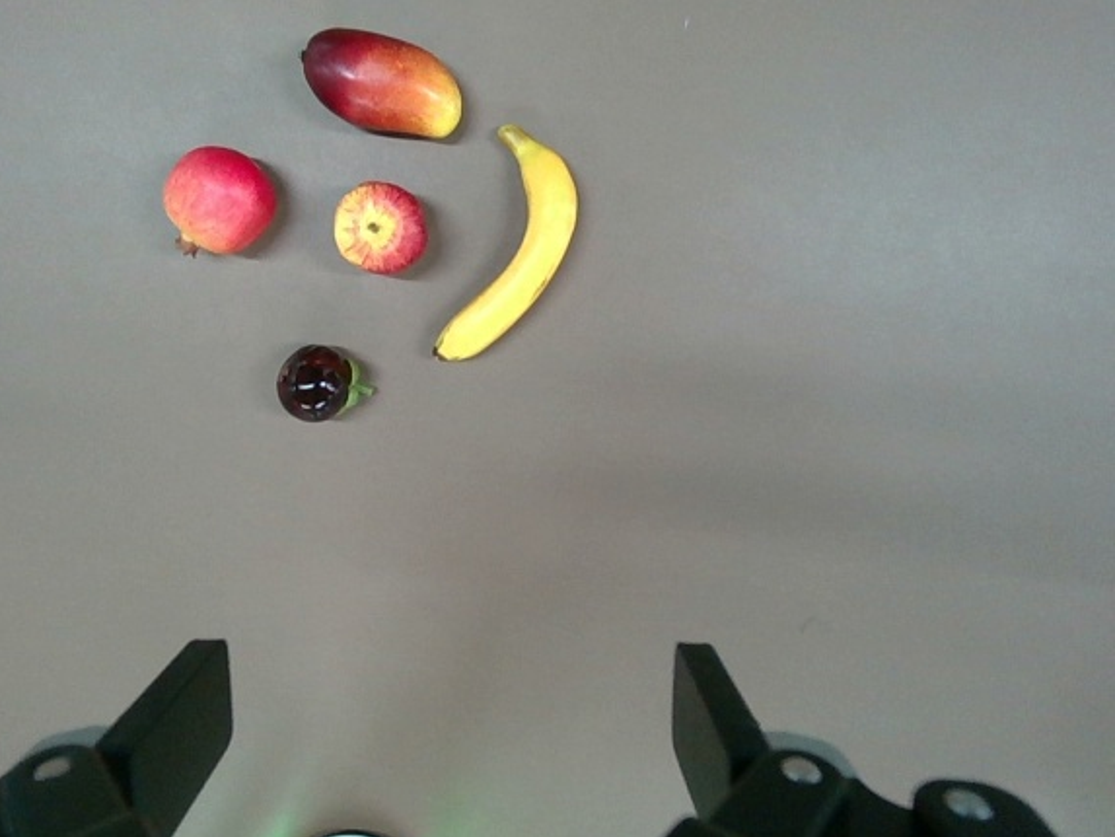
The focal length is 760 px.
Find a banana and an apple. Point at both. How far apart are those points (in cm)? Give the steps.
Banana: pixel (512, 292), depth ≈ 59.3 cm
Apple: pixel (382, 224), depth ≈ 55.3 cm
Gap in the image plane ≈ 10.6 cm
Depth gap = 59.3 − 55.3 = 4.0 cm
Total distance = √(gap in the image plane² + depth gap²) = √(10.6² + 4.0²) = 11.3 cm
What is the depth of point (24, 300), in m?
0.62
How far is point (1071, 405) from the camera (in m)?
0.65
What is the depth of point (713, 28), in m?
0.59
